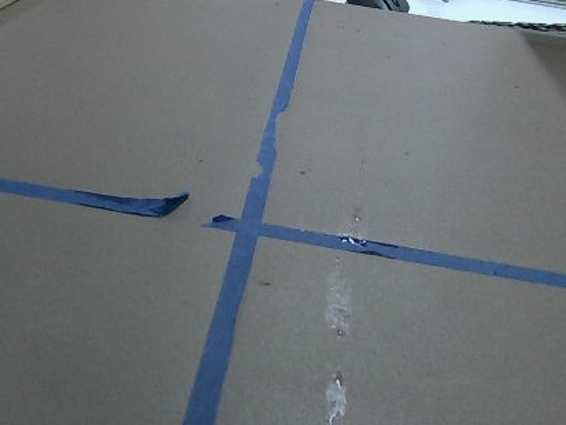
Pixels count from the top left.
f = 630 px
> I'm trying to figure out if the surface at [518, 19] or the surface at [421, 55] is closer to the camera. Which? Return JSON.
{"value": "surface at [421, 55]"}
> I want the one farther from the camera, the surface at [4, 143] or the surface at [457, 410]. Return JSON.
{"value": "surface at [4, 143]"}
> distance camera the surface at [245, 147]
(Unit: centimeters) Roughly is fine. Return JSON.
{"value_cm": 36}
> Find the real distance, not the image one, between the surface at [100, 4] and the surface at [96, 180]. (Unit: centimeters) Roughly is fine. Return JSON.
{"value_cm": 28}
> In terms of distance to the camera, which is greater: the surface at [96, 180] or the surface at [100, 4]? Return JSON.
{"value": "surface at [100, 4]"}
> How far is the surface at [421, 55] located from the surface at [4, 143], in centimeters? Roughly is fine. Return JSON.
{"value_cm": 34}
